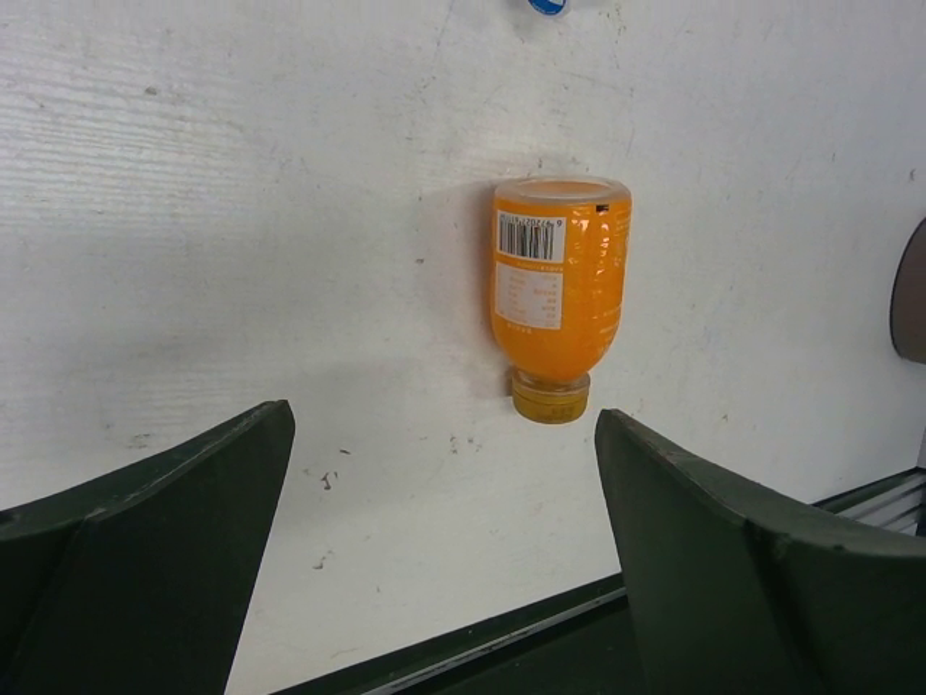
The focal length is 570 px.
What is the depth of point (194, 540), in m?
0.096
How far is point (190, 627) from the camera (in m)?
0.095
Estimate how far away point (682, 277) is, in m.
0.375
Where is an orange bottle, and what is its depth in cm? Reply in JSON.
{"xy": [560, 230], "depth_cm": 23.7}
